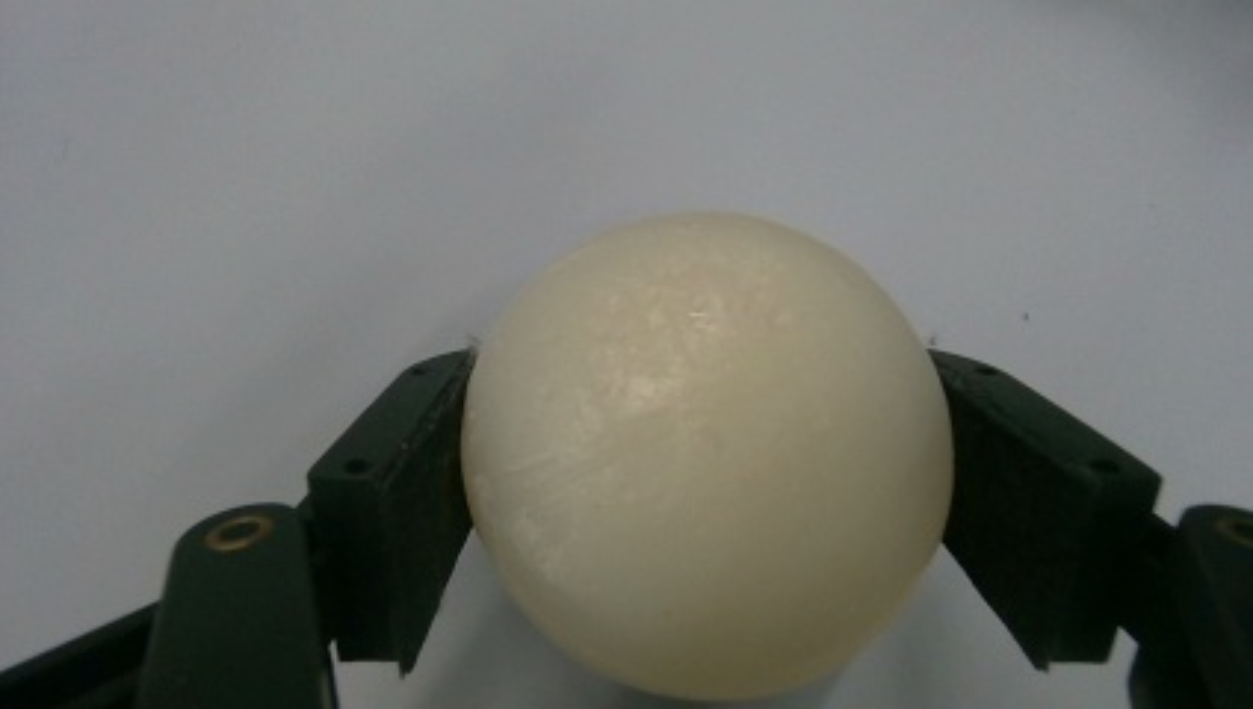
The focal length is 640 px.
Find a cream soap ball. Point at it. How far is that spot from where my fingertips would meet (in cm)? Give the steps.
Where the fingertips would meet: pixel (681, 397), depth: about 11.4 cm
Cream soap ball: pixel (707, 438), depth: about 7.1 cm
Forward = object depth - fingertip depth = 7.1 - 11.4 = -4.3 cm
Right of the fingertips: about -0.1 cm
Down from the fingertips: about 0.2 cm
Distance = sqrt(forward^2 + right^2 + down^2) = sqrt((-4.3)^2 + (-0.1)^2 + 0.2^2) = 4.3 cm
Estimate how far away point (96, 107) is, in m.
0.159
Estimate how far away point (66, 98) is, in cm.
16.0
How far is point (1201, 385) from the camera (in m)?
0.129
